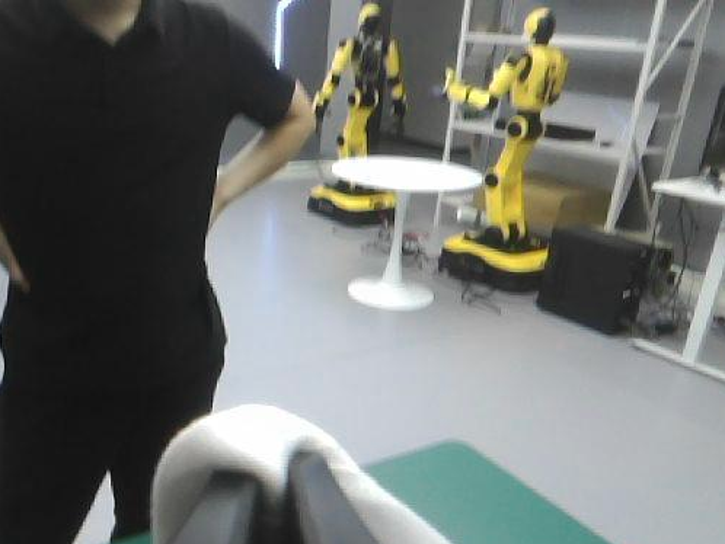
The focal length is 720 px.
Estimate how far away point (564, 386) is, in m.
3.15
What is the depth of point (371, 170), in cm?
368.8
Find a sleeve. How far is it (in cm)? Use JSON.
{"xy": [262, 90], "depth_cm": 108.4}
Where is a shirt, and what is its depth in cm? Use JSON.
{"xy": [93, 134], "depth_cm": 92.7}
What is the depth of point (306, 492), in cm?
9.9
